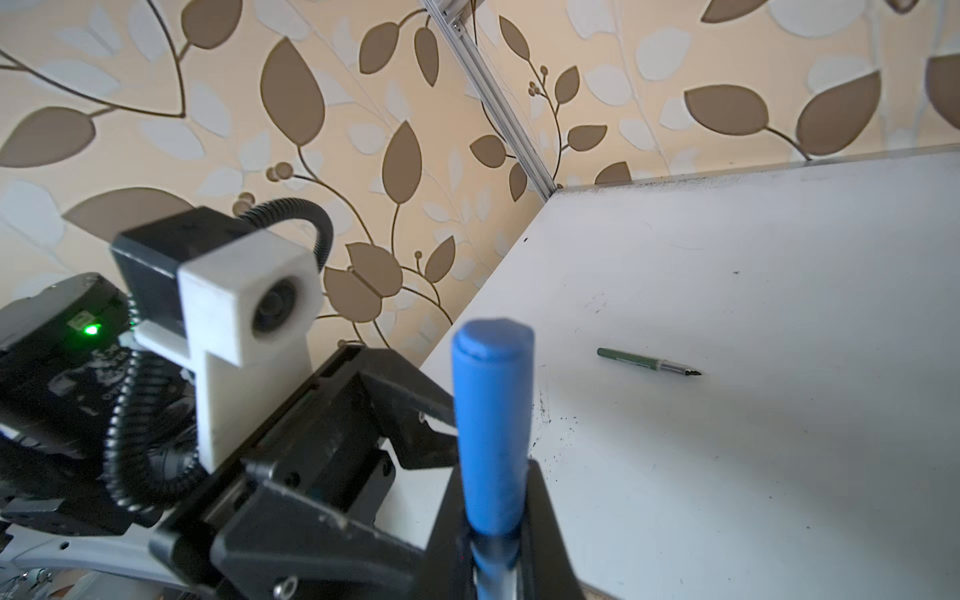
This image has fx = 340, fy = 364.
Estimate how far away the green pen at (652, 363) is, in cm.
38.2
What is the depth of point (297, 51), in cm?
57.0
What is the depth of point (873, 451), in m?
0.248
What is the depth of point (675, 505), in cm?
29.9
